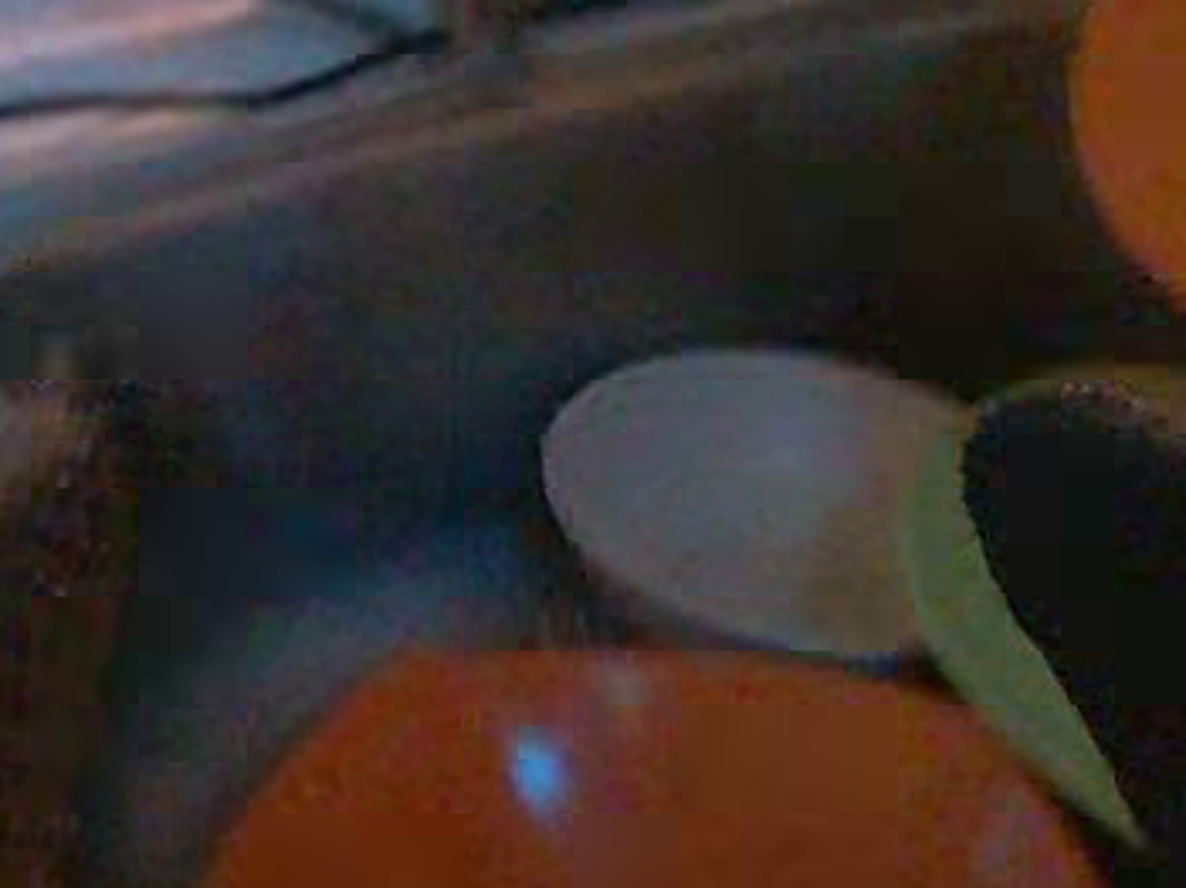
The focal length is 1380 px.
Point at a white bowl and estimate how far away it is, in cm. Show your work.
Location: (730, 486)
Edges: (543, 467), (895, 517)
Size in the image = sqrt((895 - 543)^2 + (517 - 467)^2) = 356 px
Physical size ≈ 10.9 cm
Distance = focal length * physical size / size in the image = 1380 * 10.9 / 356 = 42.3 cm
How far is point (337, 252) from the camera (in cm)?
43.4
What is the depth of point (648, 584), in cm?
39.3
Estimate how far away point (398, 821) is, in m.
0.328
